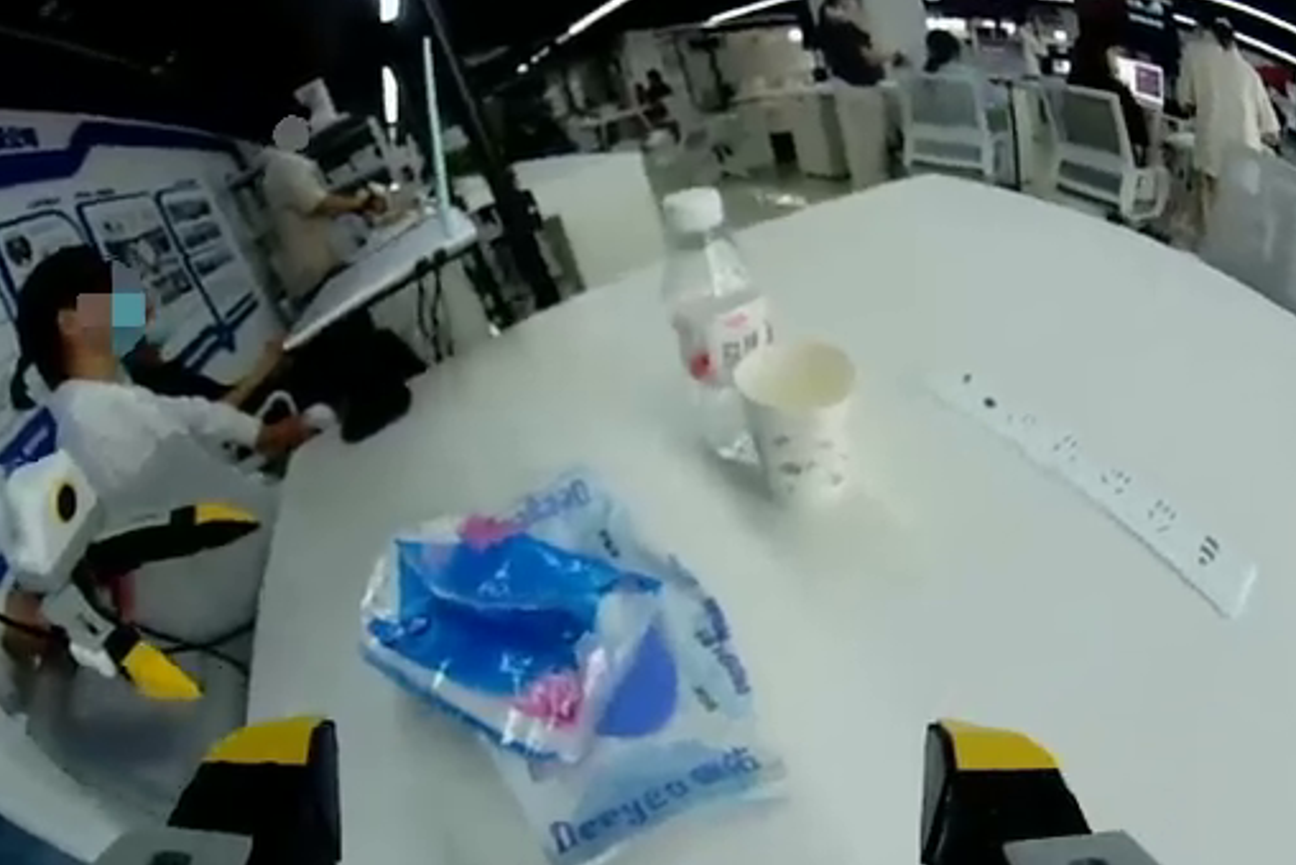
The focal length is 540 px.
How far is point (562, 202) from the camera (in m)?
1.822
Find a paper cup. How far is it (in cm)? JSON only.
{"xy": [797, 386], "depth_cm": 28.5}
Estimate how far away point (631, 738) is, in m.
0.219
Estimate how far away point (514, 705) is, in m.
0.222
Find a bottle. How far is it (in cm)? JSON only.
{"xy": [718, 304], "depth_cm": 28.6}
